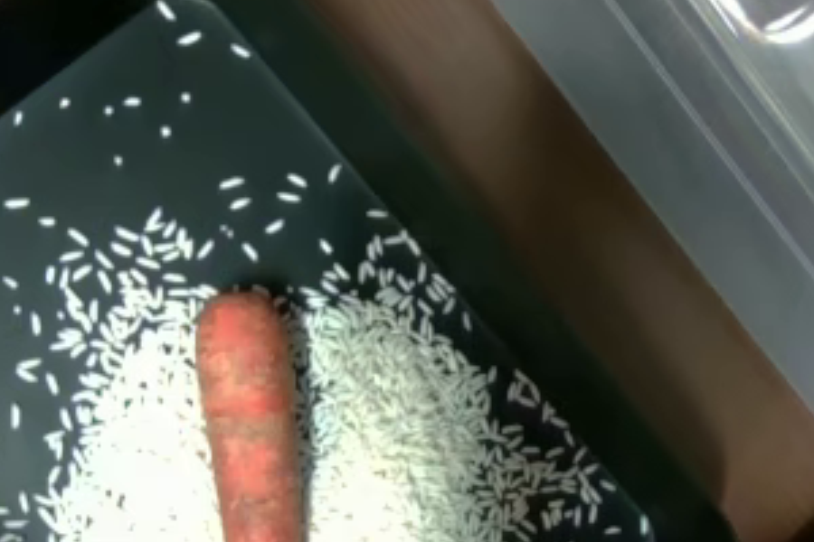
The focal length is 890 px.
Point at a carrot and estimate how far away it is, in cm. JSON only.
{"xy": [242, 345], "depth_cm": 25.3}
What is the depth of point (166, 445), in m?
0.271
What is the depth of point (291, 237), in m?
0.281
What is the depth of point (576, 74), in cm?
28.6
